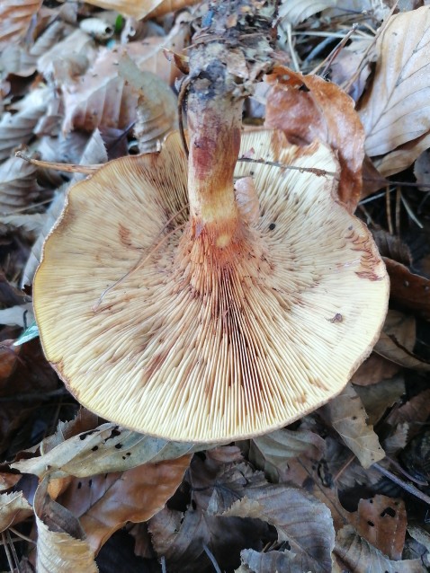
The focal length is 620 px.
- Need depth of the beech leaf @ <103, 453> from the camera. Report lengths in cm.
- Close to 22.1cm.
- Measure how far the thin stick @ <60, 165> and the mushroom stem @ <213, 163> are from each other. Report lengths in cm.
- ~7.5cm
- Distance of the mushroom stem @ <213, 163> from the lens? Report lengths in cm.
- The camera is 19.3cm from the mushroom stem @ <213, 163>.
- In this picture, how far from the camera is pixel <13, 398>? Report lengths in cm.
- I'd estimate 24.9cm.
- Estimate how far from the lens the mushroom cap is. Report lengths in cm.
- That's 21.0cm.
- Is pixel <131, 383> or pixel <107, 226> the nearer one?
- It's pixel <131, 383>.
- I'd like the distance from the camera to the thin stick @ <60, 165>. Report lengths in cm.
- Its depth is about 23.8cm.
